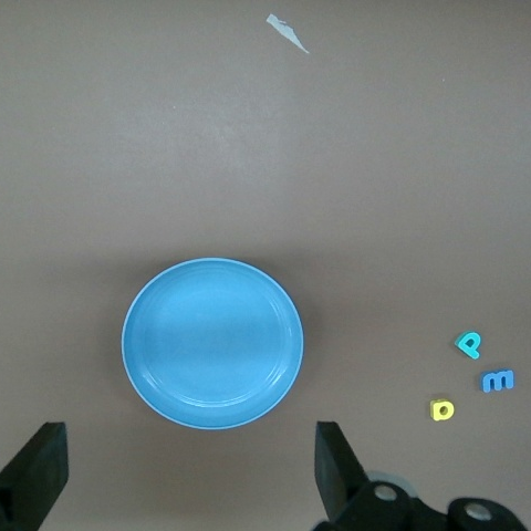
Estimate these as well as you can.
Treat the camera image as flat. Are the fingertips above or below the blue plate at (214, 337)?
Below

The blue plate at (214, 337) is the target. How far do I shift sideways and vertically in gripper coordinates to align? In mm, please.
Right: 4 mm and down: 42 mm

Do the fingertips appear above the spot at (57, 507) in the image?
Yes

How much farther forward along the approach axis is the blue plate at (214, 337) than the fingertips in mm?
318 mm

